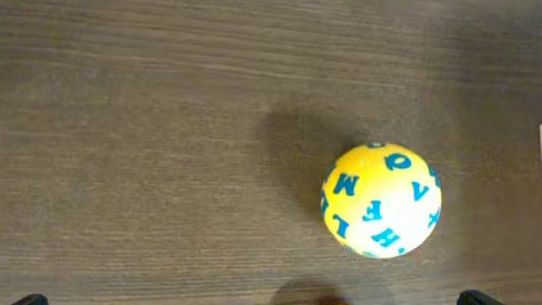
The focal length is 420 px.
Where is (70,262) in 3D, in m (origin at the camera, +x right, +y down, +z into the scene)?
(-0.119, 0.065, 0.241)

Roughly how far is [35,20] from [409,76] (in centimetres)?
25.3

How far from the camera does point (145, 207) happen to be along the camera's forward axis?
25.5cm

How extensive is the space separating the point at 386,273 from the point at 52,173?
219 millimetres

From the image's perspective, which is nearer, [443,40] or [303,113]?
[303,113]

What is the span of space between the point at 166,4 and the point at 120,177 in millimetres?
119

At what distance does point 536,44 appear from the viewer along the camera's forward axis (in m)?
0.33

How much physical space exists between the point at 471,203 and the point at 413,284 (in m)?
0.07

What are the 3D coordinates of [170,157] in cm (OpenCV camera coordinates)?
(-6.4, 0.3, 26.3)

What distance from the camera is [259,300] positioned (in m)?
0.26

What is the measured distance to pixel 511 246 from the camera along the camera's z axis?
11.50 inches

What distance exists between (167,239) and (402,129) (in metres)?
0.17

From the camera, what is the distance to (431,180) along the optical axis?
22.4cm

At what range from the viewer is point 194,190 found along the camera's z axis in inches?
10.31

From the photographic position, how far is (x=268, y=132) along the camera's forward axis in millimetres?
277

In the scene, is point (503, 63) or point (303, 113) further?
point (503, 63)

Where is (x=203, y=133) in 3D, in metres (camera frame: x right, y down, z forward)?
(-0.043, -0.012, 0.270)

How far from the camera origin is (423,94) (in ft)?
0.99

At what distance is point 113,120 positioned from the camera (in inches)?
10.29

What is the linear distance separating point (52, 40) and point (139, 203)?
11.8 centimetres

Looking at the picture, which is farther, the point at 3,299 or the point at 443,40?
the point at 443,40
